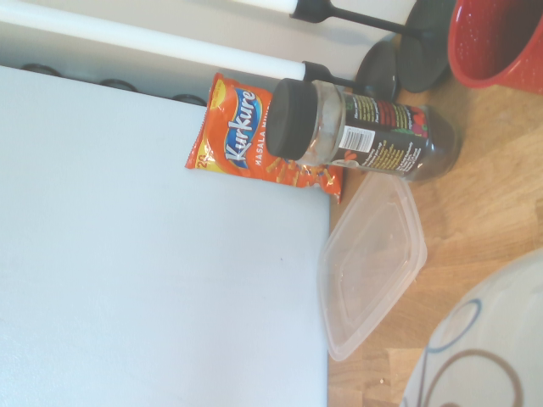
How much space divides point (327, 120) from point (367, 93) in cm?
23.7

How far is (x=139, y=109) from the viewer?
724 millimetres

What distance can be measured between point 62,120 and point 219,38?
237mm

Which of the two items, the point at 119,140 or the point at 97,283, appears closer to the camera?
the point at 97,283

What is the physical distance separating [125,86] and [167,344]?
1.271 ft

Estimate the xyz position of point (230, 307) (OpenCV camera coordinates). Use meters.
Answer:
(-0.053, 0.131, 0.657)

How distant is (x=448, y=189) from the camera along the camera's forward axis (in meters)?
0.464

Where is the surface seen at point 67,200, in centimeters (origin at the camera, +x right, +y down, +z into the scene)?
(-25.6, -0.6, 65.0)

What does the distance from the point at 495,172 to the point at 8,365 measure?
0.531 m

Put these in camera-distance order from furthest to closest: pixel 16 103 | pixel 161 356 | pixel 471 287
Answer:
1. pixel 16 103
2. pixel 161 356
3. pixel 471 287

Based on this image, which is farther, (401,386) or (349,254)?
(349,254)

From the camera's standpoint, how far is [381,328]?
0.541 meters

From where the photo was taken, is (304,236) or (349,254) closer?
(349,254)

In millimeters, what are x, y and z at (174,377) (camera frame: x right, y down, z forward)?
(-115, 203, 609)

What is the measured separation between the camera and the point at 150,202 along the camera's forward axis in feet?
2.227

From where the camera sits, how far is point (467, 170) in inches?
17.45

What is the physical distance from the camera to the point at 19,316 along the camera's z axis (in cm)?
58.8

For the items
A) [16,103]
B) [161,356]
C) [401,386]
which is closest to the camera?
[401,386]

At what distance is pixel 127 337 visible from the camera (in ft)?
2.004

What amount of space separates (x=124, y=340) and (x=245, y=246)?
192mm

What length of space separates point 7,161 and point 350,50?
0.456 meters

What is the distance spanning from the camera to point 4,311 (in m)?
0.586

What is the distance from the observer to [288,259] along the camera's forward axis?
70.3 cm
